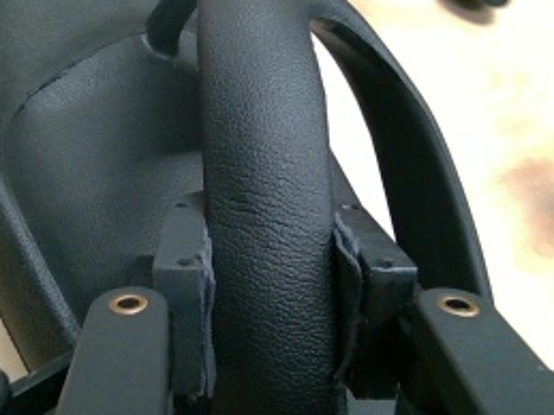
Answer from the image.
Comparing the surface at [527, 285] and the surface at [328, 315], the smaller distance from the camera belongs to the surface at [328, 315].
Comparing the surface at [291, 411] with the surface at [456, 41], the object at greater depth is the surface at [456, 41].
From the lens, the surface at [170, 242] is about 8.0 cm away.
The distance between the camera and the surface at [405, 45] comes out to 33.5 cm.
